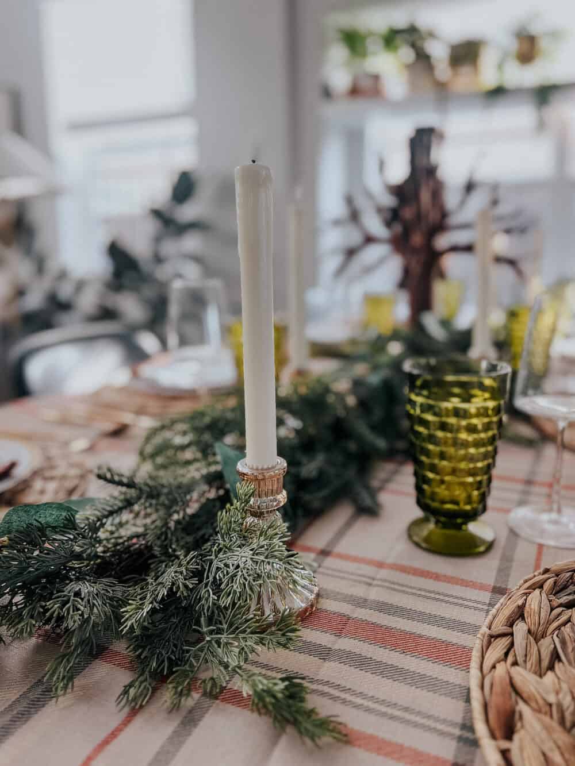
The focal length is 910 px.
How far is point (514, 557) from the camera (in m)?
0.711
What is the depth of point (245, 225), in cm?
56.1
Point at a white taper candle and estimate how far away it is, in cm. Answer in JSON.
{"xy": [259, 308], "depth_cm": 57.7}
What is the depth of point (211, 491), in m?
0.745
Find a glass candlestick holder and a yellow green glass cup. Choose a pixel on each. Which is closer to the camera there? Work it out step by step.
Glass candlestick holder: at (279, 578), depth ~ 58.1 cm
Yellow green glass cup: at (454, 448), depth ~ 70.4 cm
Comparison: 58.1 < 70.4
Closer to the camera: glass candlestick holder
